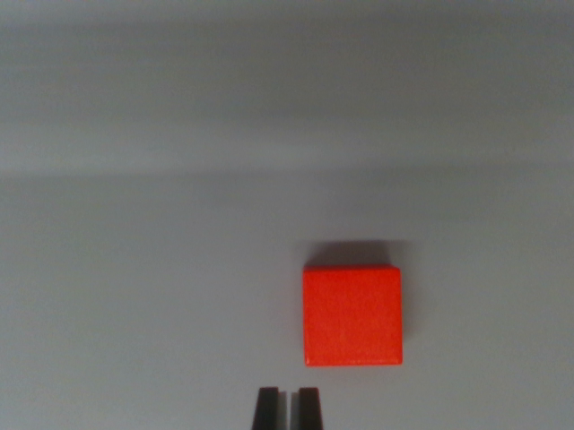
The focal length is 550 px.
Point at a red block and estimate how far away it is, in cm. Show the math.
Pixel: (352, 304)
Endpoints: (304, 317), (401, 314)
Size in pixels = sqrt((401 - 304)**2 + (317 - 314)**2) = 97 px
True size ~ 4.4 cm
Depth = focal length * true size / size in pixels = 550 * 4.4 / 97 = 24.9 cm
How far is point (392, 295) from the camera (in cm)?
25.1
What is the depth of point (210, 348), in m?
0.269
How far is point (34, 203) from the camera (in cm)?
26.7
